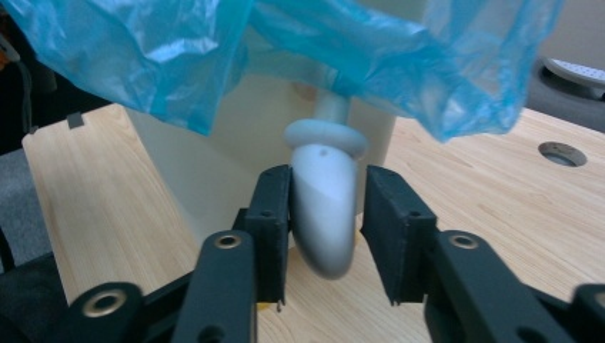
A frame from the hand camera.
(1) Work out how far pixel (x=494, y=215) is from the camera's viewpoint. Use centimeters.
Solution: about 31.5 cm
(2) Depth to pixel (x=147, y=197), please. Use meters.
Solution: about 0.355 m
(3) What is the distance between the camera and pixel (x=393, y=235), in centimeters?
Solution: about 8.2 cm
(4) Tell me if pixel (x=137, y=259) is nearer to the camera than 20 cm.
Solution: no
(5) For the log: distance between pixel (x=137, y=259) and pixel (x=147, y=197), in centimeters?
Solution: about 8.4 cm
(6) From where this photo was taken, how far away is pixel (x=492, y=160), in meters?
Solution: about 0.377 m
